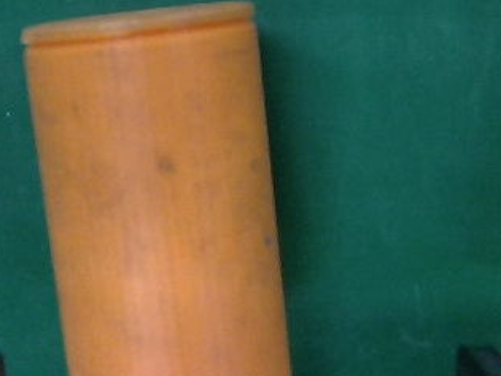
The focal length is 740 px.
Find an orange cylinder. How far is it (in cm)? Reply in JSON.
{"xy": [145, 97], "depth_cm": 12.5}
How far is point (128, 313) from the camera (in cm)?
13.3
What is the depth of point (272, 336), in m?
0.143
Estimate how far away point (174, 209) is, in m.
0.129
